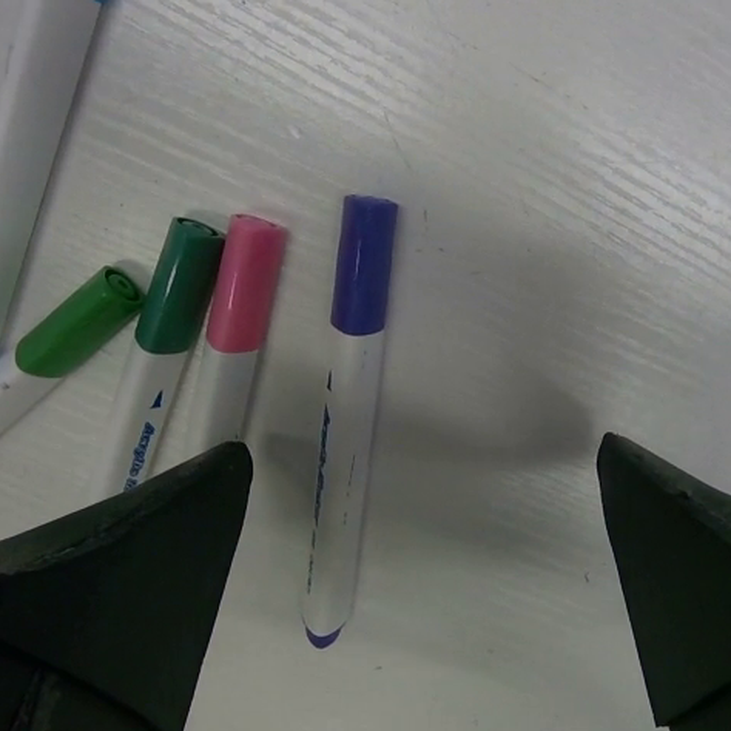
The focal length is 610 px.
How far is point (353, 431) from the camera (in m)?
0.154
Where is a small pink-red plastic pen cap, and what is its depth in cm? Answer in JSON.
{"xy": [253, 242], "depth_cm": 13.6}
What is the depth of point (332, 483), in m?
0.157
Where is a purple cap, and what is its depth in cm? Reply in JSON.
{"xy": [364, 245], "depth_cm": 13.5}
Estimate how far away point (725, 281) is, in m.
0.147
